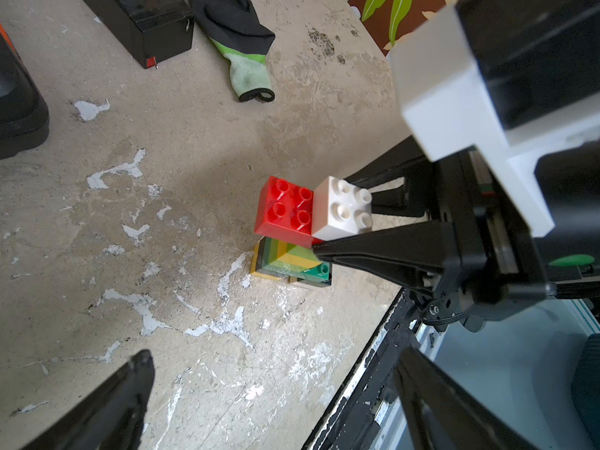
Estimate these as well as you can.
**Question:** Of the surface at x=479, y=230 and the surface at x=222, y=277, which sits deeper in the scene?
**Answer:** The surface at x=222, y=277.

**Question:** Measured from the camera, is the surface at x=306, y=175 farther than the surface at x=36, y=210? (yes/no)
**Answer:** Yes.

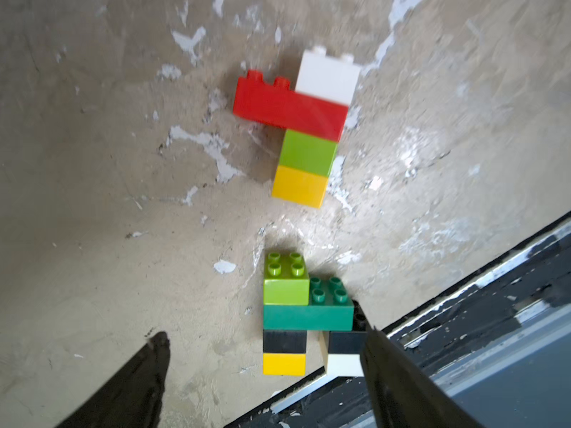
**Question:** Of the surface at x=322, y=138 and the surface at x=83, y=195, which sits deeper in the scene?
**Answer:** The surface at x=83, y=195.

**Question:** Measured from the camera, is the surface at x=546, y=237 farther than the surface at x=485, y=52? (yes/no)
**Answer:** Yes.

